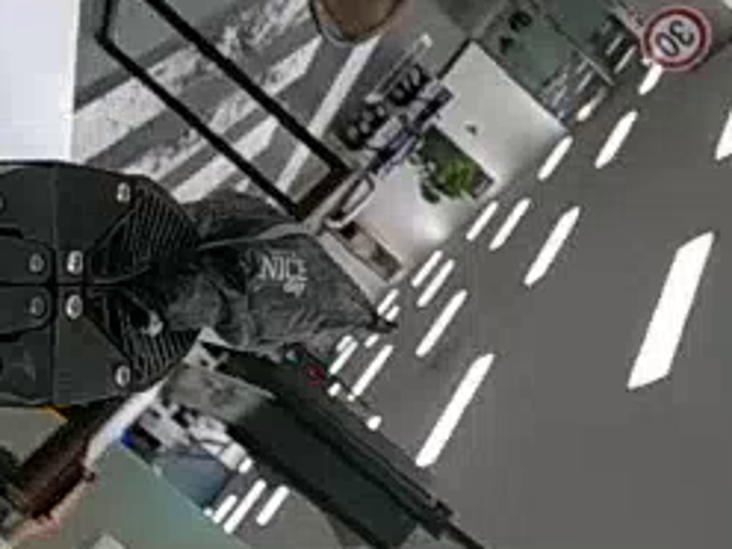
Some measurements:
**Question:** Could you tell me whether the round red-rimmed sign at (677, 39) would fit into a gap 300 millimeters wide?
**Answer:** No

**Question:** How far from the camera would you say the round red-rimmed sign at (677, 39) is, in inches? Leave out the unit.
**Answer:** 172.5

